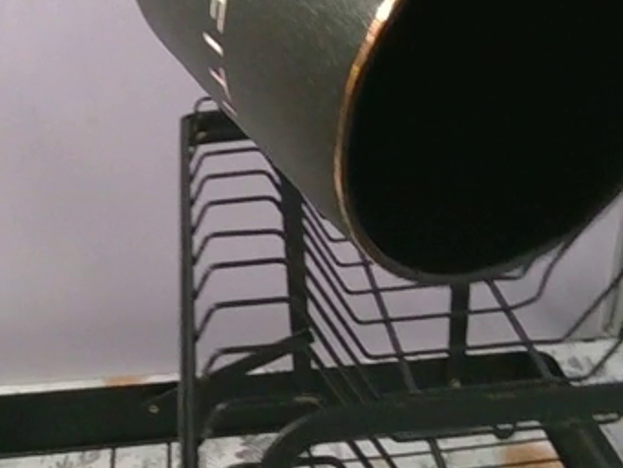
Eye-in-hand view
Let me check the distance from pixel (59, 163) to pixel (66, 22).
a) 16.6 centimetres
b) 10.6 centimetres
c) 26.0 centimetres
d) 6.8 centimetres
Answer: b) 10.6 centimetres
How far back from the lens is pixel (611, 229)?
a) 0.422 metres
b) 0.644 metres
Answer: b) 0.644 metres
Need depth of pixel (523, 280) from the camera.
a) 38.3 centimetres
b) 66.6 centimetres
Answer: b) 66.6 centimetres
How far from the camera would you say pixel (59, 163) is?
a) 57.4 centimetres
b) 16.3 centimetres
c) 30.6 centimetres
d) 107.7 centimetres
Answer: a) 57.4 centimetres
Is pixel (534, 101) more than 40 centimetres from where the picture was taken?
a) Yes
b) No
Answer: b) No
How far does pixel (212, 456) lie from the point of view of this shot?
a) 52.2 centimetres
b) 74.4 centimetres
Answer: a) 52.2 centimetres
